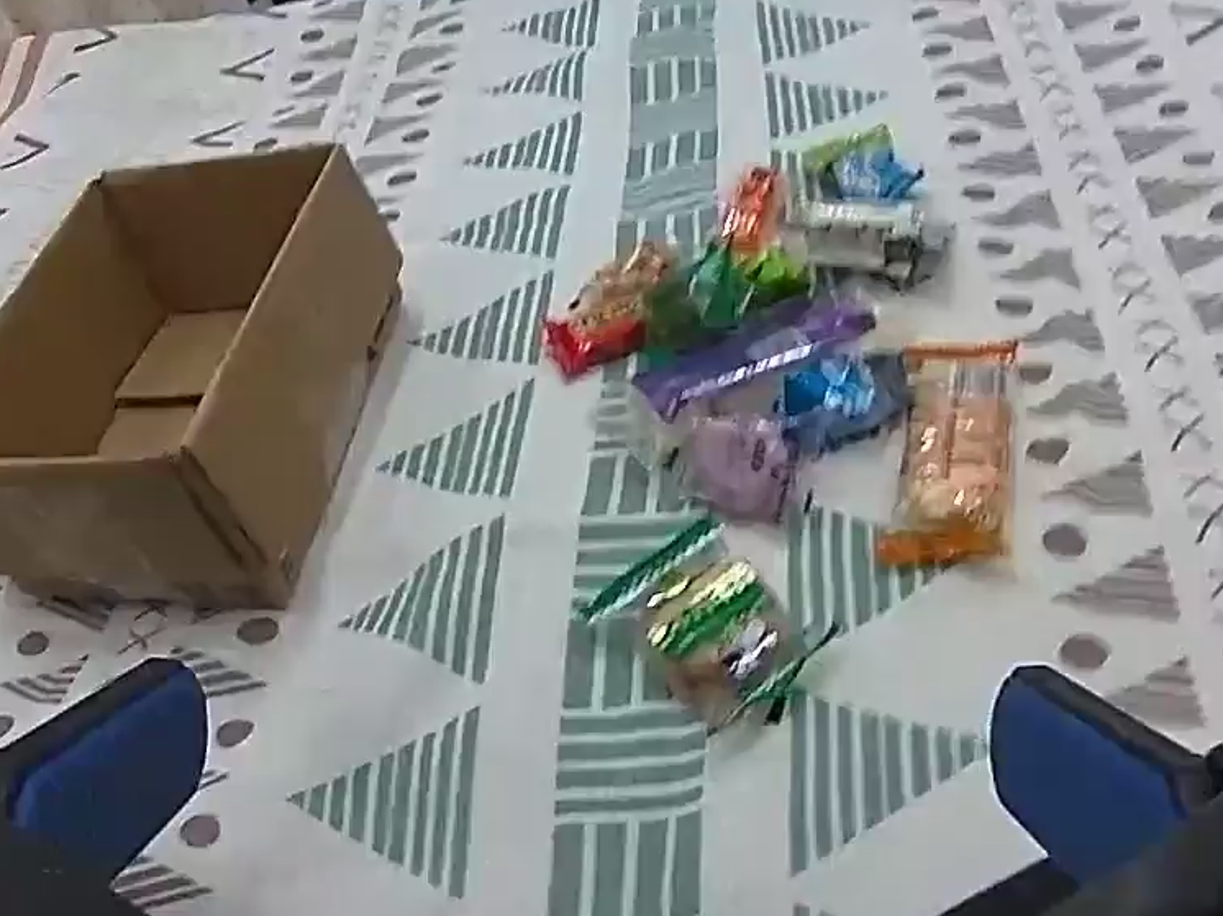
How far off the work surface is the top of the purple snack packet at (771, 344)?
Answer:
3.0 cm
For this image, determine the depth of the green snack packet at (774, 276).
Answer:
53.9 cm
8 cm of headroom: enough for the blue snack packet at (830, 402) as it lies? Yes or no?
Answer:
yes
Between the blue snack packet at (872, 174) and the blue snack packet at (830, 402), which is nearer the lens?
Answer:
the blue snack packet at (830, 402)
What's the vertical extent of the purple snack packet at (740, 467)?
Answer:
3.5 cm
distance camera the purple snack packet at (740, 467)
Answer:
46.7 cm
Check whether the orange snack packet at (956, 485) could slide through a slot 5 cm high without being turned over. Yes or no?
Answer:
yes
